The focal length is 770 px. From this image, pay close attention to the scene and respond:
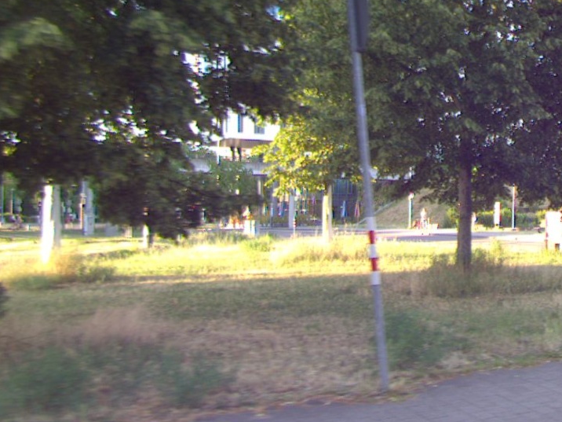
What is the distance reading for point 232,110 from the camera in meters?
8.56

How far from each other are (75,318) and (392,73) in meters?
6.89

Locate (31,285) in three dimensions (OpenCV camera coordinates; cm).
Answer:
(-424, 126, 1498)

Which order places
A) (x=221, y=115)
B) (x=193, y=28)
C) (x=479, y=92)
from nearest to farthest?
(x=193, y=28)
(x=221, y=115)
(x=479, y=92)

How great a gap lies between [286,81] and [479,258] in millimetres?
6883

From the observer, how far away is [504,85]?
38.0 ft

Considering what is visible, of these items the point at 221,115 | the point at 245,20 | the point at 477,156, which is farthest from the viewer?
the point at 477,156

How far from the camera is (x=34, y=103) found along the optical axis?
7.31 meters

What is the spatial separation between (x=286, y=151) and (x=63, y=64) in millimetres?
16729

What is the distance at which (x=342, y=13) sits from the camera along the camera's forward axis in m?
5.85

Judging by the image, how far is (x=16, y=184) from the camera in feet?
22.6

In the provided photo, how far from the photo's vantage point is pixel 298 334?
345 inches

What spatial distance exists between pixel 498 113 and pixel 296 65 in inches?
319

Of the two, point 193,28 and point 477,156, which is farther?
point 477,156

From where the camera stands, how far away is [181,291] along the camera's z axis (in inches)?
507

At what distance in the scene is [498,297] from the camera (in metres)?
11.7

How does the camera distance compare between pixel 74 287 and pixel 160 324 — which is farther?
pixel 74 287

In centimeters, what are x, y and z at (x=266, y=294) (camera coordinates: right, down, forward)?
(-18, 125, 1241)

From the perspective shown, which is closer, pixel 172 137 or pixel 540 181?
pixel 172 137

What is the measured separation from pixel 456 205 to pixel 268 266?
224 inches

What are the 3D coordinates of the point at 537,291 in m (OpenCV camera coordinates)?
(4.02, 1.24, 11.69)

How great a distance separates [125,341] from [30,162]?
6.53 ft

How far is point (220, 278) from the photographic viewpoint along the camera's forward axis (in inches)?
605
